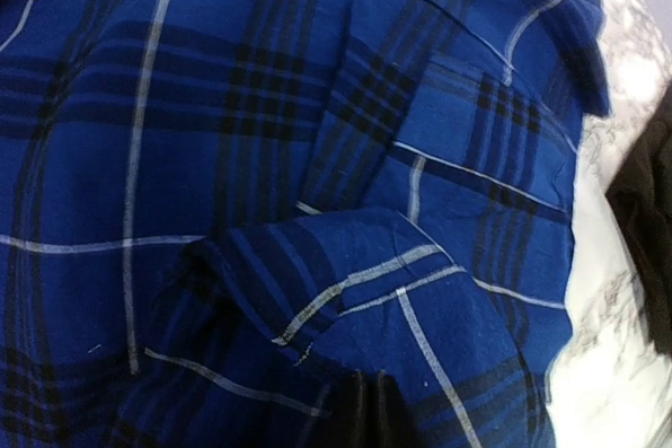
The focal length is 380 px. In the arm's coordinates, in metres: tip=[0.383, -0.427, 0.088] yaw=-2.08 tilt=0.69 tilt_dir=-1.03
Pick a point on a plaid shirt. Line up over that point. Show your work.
Plaid shirt: at (334, 102)
Going straight down, the gripper lands at: (310, 338)
Gap right in the picture ≈ 0.009 m
Gap up in the picture ≈ 0.106 m
Picture right, in the arm's axes = (cos(yaw), sin(yaw)) = (cos(-2.08), sin(-2.08)) = (-0.487, -0.873)
Picture up, in the arm's axes = (-sin(yaw), cos(yaw)) = (0.873, -0.487)
Move = gap right × picture right + gap up × picture up = 0.009 × (-0.487, -0.873) + 0.106 × (0.873, -0.487) = (0.088, -0.059) m
New position = tip + move = (0.383, -0.427) + (0.088, -0.059) = (0.471, -0.486) m
Length of the move = √(0.088² + (-0.059)²) = 0.106 m
Lined up before the move (within 0.02 m)? 0.106 ≥ 0.02, so no
